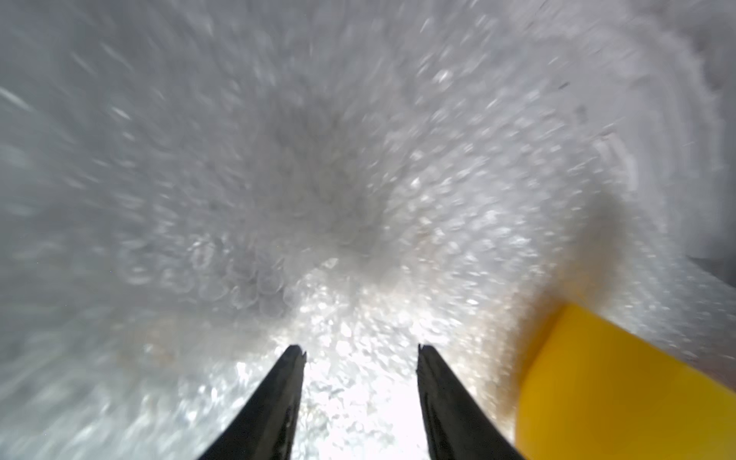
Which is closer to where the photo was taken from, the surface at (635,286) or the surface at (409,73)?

The surface at (409,73).

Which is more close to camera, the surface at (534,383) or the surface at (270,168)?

The surface at (270,168).

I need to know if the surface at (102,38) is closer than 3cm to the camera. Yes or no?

No.

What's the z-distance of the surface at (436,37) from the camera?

10.0cm.

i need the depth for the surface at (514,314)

15.0cm.

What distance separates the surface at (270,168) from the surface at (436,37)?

8.0cm.

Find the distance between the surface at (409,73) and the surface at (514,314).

13.6cm.

